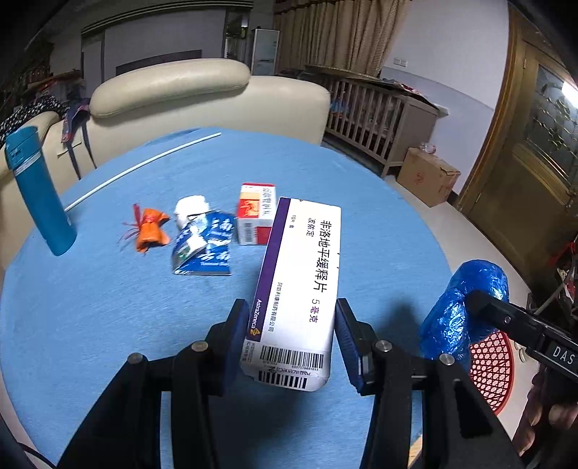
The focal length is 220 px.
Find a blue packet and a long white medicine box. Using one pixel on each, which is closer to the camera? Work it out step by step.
Blue packet: pixel (208, 249), depth: about 26.8 cm
Long white medicine box: pixel (302, 285), depth: about 12.0 cm
Comparison: 12.0 < 26.8
Answer: long white medicine box
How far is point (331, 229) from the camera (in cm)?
14.3
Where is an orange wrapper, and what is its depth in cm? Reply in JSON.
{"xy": [150, 231], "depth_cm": 25.0}
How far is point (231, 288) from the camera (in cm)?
23.8
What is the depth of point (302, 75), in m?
2.70
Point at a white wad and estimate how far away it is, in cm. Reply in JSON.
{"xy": [192, 209], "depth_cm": 25.9}
